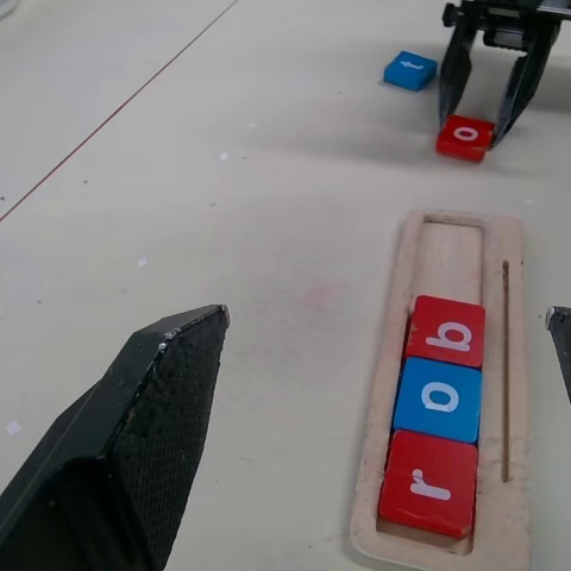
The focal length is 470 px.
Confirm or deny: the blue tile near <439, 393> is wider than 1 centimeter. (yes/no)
Yes.

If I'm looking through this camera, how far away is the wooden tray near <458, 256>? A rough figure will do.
9 inches.

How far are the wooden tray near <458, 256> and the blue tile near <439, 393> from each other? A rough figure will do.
3 inches.

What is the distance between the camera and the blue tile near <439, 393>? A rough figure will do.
7 inches.

